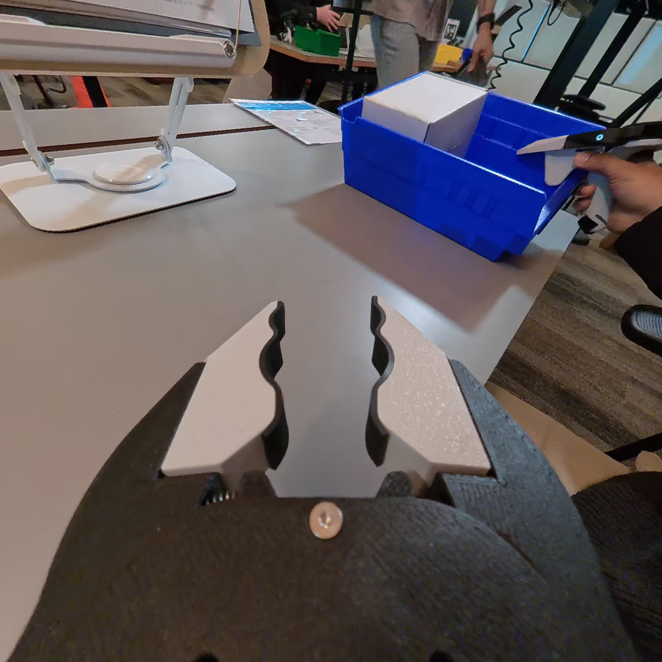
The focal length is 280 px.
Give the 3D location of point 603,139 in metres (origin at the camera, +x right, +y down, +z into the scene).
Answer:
(0.333, -0.234, 0.339)

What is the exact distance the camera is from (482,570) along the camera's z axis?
44 millimetres

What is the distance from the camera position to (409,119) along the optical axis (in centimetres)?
35.0

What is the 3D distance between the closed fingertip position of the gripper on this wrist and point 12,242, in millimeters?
311

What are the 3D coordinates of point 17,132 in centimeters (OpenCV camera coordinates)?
(-43.8, -27.7, 38.8)

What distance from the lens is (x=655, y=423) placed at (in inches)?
45.40

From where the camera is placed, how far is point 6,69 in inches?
7.49

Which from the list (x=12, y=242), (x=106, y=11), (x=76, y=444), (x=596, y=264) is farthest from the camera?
(x=596, y=264)

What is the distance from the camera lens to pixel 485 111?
0.43 m

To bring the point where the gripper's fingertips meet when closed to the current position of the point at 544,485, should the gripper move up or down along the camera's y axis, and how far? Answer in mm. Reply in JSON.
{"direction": "down", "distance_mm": 48}

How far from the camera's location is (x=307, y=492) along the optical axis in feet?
0.53

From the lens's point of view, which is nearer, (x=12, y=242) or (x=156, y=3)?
(x=156, y=3)

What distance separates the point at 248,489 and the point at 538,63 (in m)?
7.71

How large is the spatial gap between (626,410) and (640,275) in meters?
1.26

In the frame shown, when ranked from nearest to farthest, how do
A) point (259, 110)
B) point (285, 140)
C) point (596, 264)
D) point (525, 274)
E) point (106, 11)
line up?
1. point (106, 11)
2. point (525, 274)
3. point (285, 140)
4. point (259, 110)
5. point (596, 264)

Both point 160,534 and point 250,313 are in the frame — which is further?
point 250,313

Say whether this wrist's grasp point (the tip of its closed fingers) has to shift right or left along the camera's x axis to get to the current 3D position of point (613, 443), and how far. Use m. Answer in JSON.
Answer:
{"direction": "right", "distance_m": 1.079}

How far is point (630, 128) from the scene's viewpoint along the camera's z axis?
1.056 ft

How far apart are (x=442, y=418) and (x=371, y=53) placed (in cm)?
341.6

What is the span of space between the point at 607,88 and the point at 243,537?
7.50 m

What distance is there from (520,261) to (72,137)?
0.67 m

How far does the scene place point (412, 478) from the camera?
6.6 centimetres

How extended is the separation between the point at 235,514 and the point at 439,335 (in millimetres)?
244

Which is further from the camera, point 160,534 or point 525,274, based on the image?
point 525,274

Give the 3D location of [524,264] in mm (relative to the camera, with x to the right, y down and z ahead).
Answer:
(260, -89, 374)

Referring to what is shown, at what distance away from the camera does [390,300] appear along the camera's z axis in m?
0.28

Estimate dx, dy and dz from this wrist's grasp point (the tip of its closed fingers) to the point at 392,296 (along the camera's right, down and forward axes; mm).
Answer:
(64, -22, 137)
